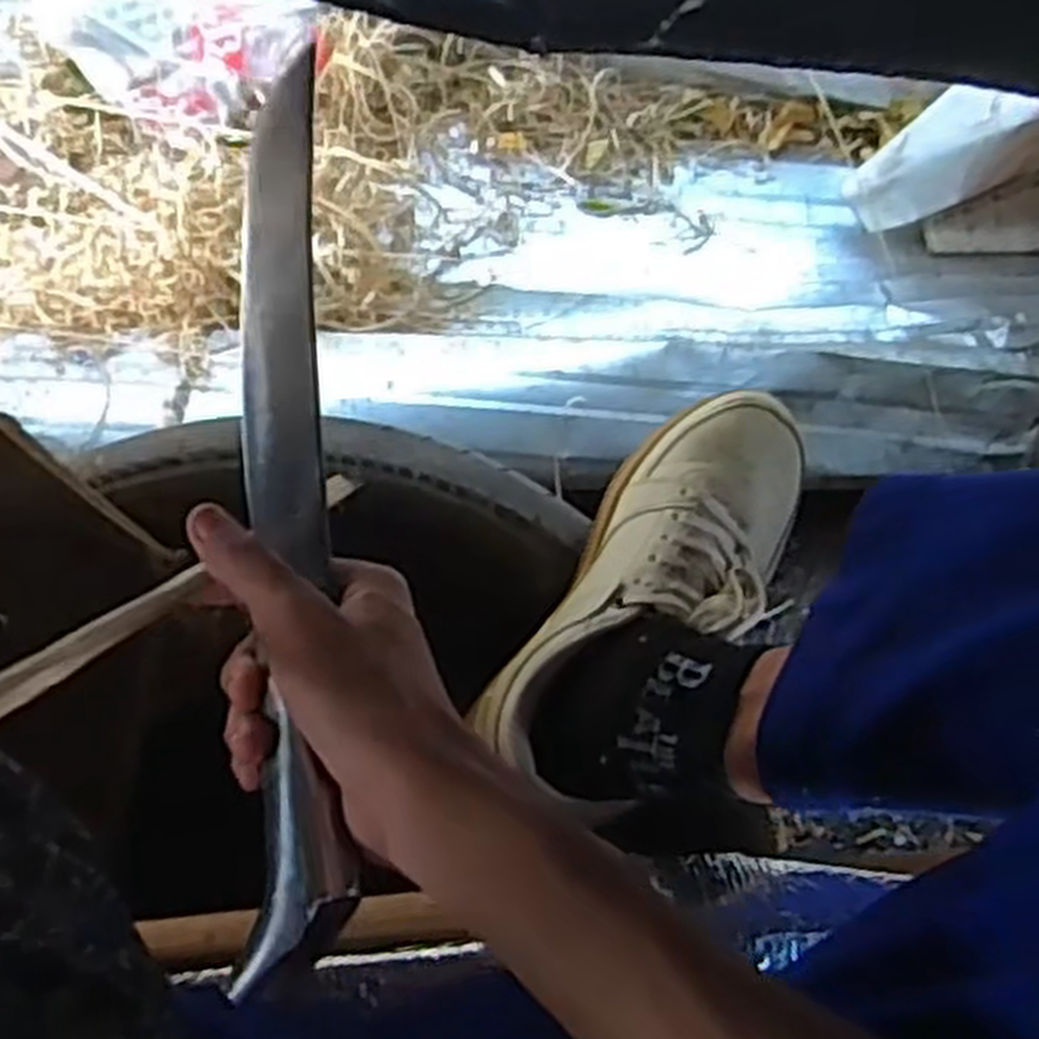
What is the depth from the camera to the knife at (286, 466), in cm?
42.5
